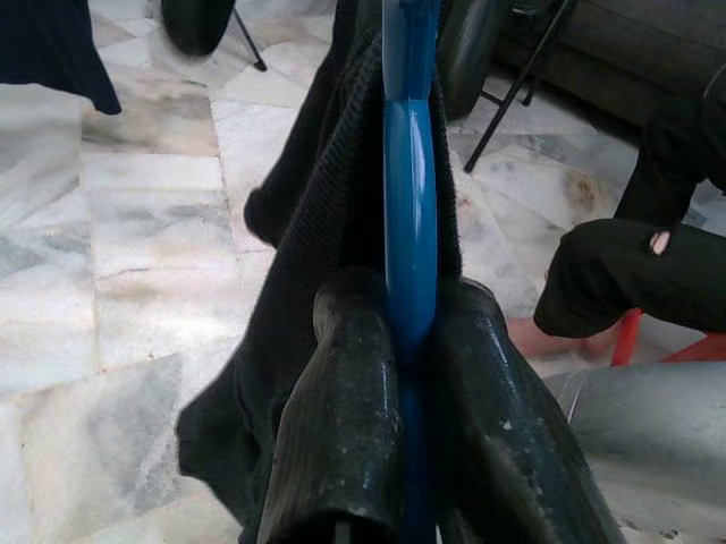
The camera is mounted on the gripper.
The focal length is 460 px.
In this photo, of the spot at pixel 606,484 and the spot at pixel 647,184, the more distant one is the spot at pixel 647,184.
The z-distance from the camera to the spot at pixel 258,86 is 129.4 cm.
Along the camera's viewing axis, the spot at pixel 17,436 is 71.8 cm out.
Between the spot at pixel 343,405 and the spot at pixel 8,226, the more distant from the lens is the spot at pixel 8,226.
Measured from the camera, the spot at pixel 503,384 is 6.0 cm away.
